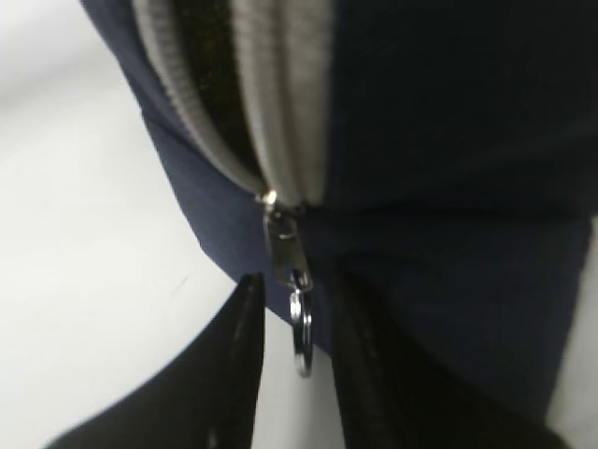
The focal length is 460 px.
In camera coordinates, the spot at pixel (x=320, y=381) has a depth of 16 cm.
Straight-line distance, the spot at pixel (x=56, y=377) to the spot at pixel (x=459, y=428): 17 cm.
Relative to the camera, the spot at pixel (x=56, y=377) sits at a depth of 18 cm.
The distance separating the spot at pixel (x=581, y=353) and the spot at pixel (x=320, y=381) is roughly 9 cm.
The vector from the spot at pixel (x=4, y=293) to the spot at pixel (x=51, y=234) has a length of 3 cm.
